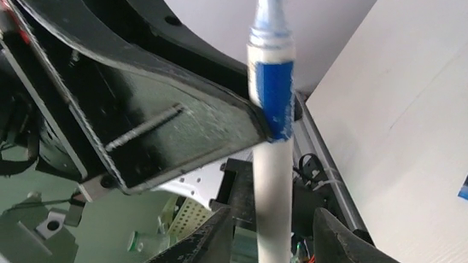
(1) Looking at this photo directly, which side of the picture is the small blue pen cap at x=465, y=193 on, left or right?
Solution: right
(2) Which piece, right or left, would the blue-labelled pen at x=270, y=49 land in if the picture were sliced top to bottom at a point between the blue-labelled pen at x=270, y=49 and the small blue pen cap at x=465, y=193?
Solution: left
